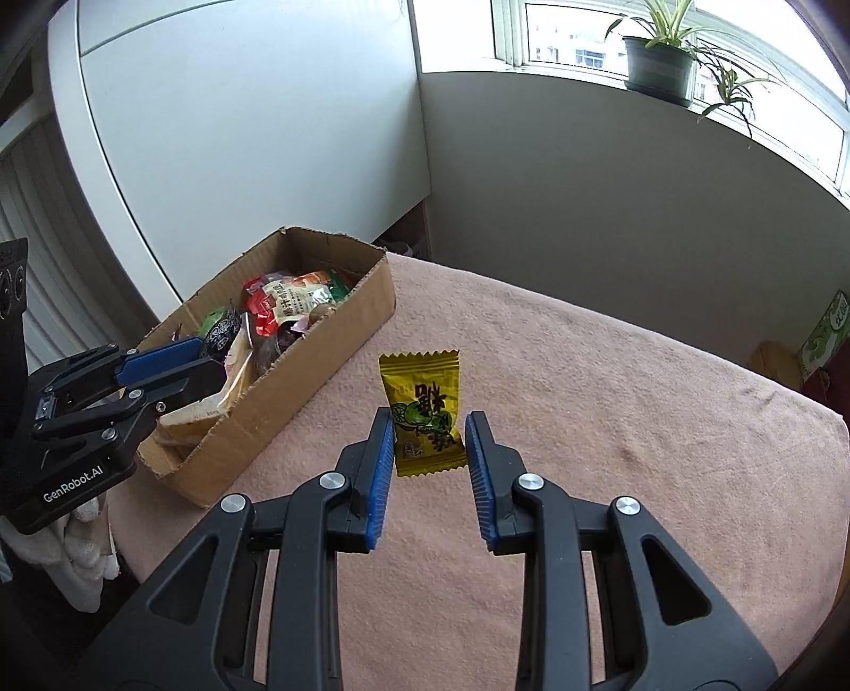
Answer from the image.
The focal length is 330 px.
Determine the 3D coordinates of the yellow snack packet in the camera frame, defined as x right, y up, z backward, and express them in centimetres.

-0.1, -1.6, -11.0

